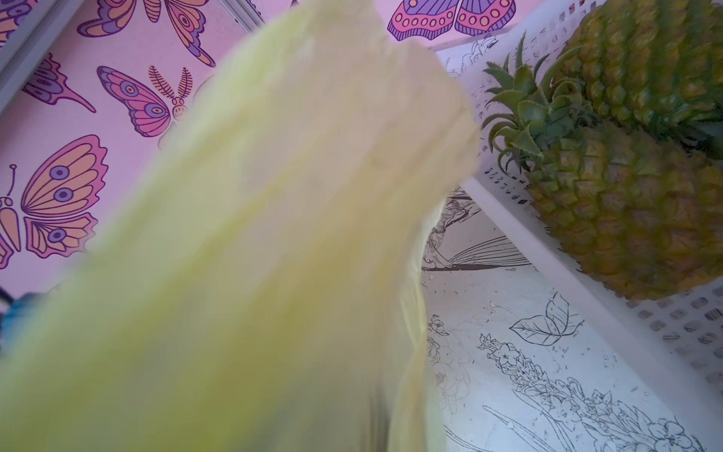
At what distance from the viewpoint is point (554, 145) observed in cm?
21.9

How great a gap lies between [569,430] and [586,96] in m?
0.28

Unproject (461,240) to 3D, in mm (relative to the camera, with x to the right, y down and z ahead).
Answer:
(134, 22, 321)

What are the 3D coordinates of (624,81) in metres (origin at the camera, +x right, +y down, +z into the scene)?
(0.229, -0.111, 0.215)

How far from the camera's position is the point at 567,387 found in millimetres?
226

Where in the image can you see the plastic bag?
(254,254)

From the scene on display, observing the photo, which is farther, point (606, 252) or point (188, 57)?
point (188, 57)

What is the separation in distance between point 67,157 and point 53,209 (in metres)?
0.08

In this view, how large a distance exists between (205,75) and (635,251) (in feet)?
2.28

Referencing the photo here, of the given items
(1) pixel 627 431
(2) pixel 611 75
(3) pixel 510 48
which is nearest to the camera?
(1) pixel 627 431

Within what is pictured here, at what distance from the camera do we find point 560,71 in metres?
0.26

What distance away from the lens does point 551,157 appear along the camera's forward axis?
21.8 cm

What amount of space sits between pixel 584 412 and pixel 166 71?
0.75 m

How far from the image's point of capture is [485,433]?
0.24m

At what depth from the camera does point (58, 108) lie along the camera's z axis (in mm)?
386

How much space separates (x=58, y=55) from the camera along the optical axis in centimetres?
38.0

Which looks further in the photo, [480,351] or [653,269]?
[480,351]

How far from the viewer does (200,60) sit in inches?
20.76
